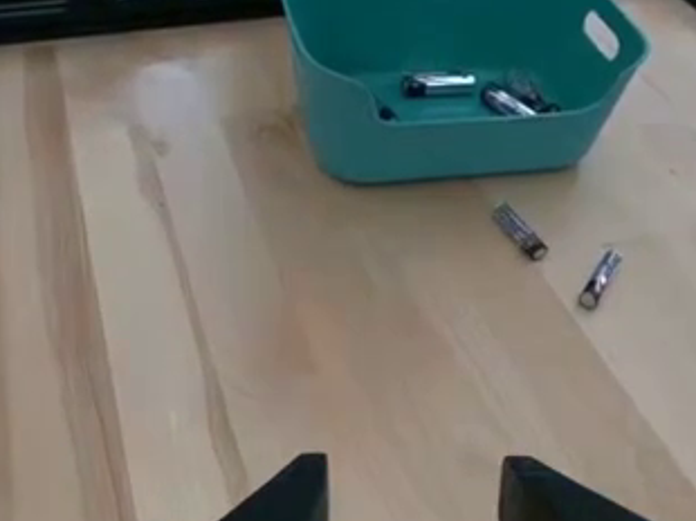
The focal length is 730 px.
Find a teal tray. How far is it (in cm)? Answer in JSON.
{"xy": [513, 14], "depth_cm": 50.3}
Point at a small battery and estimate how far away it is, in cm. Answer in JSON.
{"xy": [513, 225], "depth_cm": 42.4}
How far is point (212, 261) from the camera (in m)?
0.393
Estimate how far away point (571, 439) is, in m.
0.333
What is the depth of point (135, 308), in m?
0.367
